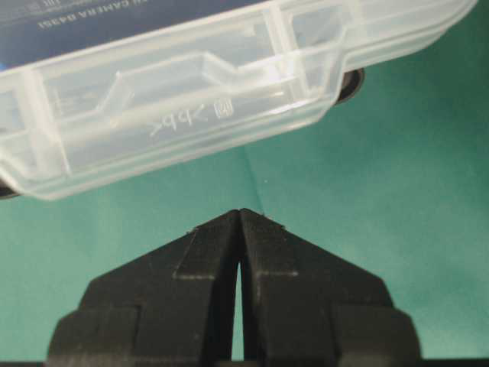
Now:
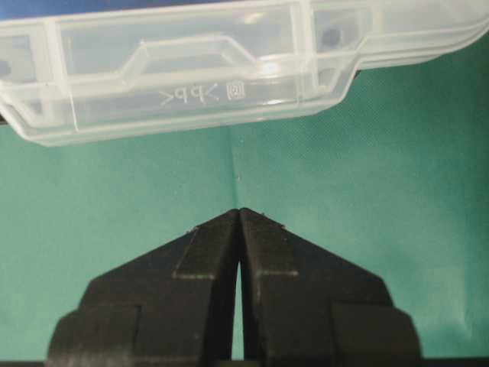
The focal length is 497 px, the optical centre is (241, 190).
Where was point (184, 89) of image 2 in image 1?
[171, 116]
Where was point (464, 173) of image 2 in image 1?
out of view
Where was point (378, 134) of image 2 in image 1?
[405, 148]
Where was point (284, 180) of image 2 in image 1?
[315, 211]
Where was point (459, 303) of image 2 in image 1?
out of view
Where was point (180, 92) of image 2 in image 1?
[168, 120]
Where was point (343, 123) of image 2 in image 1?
[366, 143]
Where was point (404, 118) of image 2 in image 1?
[430, 127]
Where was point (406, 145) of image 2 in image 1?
[438, 155]
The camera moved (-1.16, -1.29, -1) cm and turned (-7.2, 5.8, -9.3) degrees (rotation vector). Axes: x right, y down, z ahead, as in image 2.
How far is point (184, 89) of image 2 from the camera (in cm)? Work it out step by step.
Same point in image 1: (171, 116)
Lens distortion: small
With the camera's turn undone = (171, 116) rotated by (7.2, -5.8, 9.3) degrees = (135, 34)
Shift in y = 34 - 89 = -55 px
Pixels from centre = 34 - 190 = -156 px
Depth = (focal length * move down - pixels from centre * move ahead) / shift = (497 * (-1.29) - (-156) * (-1)) / (-55) = (-641.13 - 156) / (-55) = -797.13 / (-55) = 14.5 cm
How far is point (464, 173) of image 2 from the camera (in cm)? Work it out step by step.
Same point in image 1: out of view, so can't triangulate
Depth ~ 31.3 cm
